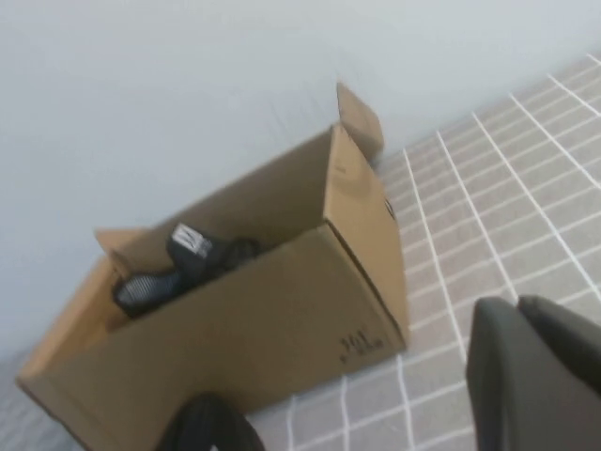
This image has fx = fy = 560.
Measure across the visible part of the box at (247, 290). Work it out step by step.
Actual span ≈ 36.0 cm
Endpoints: (47, 409), (387, 209)
Apparent span = √((387 − 47)² + (409 − 209)²) = 394 px
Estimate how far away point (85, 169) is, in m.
0.816
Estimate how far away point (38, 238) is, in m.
0.879
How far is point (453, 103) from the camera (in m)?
0.740
